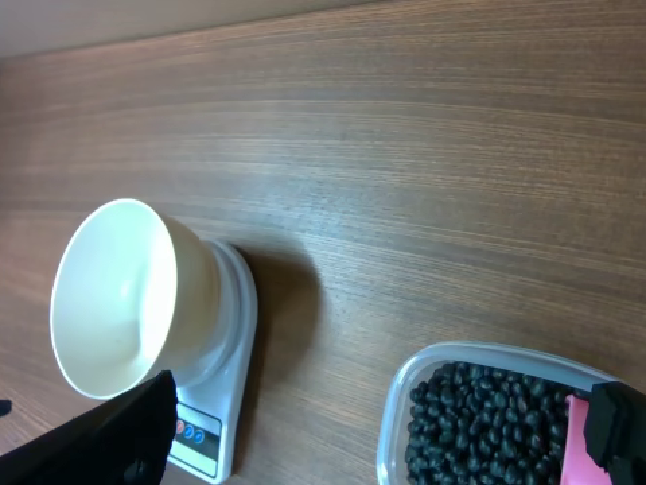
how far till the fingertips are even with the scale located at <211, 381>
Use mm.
238 mm
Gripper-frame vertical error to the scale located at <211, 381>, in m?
0.213 m down
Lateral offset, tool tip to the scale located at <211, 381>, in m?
0.165 m to the left
